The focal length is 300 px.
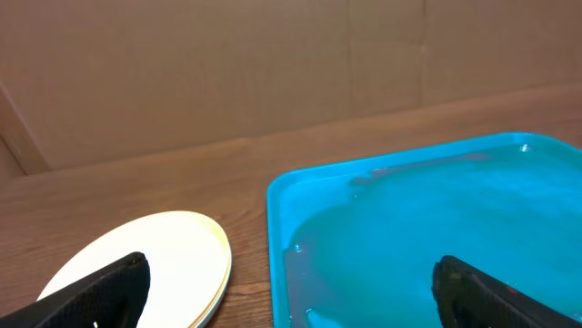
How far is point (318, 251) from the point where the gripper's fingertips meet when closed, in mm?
235

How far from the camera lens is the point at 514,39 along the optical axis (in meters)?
0.58

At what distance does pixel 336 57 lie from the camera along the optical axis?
22.54 inches

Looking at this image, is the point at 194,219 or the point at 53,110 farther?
the point at 53,110

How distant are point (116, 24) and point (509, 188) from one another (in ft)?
2.16

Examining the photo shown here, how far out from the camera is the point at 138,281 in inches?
3.51

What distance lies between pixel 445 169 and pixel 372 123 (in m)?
0.20

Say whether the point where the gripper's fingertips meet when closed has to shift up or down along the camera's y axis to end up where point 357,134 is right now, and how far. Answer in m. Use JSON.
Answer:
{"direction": "up", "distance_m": 0.091}

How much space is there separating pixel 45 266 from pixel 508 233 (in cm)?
54.1

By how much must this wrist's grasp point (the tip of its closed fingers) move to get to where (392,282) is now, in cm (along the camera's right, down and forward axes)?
(9.4, 7.6, 17.8)

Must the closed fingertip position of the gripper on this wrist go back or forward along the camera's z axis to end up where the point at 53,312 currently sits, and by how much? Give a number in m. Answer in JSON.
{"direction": "back", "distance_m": 0.037}

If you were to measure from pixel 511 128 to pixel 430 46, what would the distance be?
214mm

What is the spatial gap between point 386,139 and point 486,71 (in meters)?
0.30

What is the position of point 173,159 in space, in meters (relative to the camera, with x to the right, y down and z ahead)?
(-0.234, -0.010, 0.581)

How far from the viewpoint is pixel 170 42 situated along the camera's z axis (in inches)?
21.18

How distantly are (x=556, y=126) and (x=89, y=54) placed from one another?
0.81m

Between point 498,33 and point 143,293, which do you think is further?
point 498,33

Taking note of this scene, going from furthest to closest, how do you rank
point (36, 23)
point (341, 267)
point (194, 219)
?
point (36, 23) → point (194, 219) → point (341, 267)

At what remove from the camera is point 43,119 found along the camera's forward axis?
58.4cm

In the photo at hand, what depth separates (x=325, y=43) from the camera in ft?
1.83

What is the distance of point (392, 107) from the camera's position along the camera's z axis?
2.059 feet

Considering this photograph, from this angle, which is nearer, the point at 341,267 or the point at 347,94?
the point at 341,267

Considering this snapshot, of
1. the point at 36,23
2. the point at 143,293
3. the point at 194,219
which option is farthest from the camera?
the point at 36,23

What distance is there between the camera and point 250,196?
0.43m

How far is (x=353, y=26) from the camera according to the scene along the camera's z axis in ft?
1.80

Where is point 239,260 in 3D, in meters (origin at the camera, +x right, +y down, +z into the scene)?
(-0.059, 0.106, 0.330)

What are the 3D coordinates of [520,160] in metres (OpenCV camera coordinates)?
(0.314, -0.006, 0.402)
